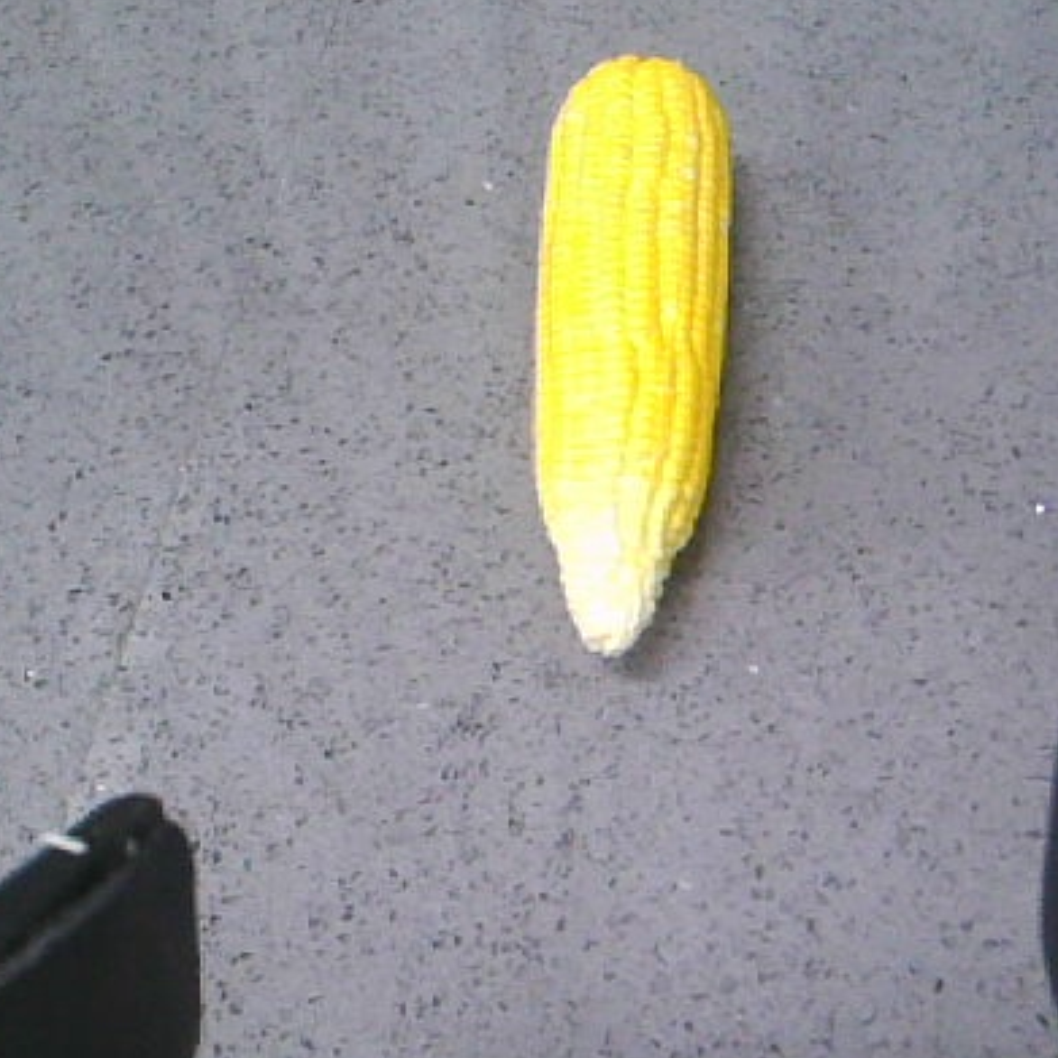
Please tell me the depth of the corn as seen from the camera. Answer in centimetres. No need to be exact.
The corn lies at roughly 34 cm from the camera.

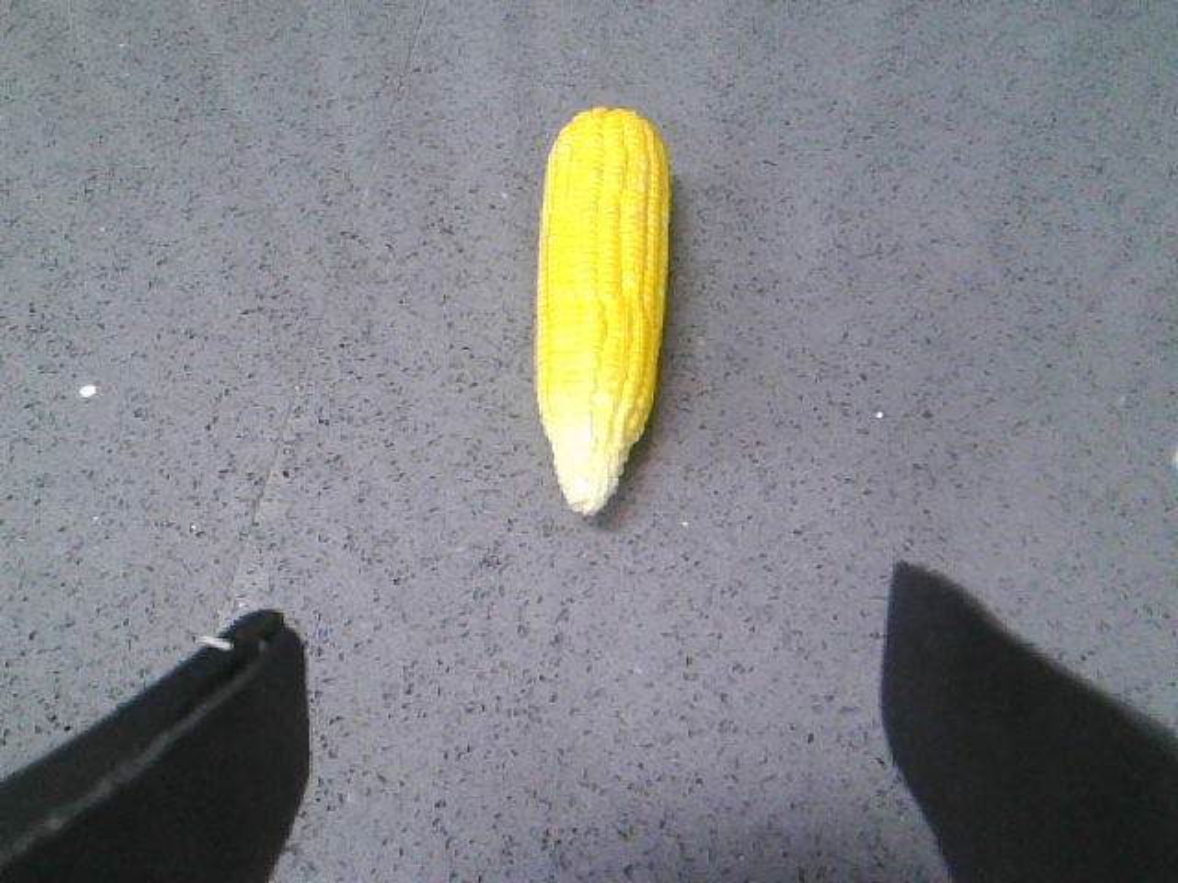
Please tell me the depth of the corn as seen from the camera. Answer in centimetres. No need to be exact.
The corn lies at roughly 35 cm from the camera.

